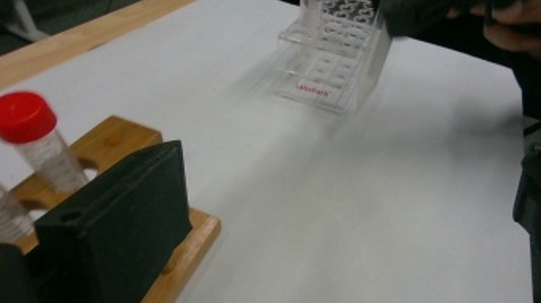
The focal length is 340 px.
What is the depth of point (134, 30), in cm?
45.0
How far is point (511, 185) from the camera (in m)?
0.322
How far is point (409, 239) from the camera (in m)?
0.267
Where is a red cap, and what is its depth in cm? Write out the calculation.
Pixel: (19, 114)
Opposite edges: (0, 96), (40, 136)
Size in pixels = sqrt((40 - 0)^2 + (136 - 96)^2) = 57 px
Real size ≈ 2.2 cm
Distance = focal length * real size / size in pixels = 340 * 2.2 / 57 = 13.1 cm
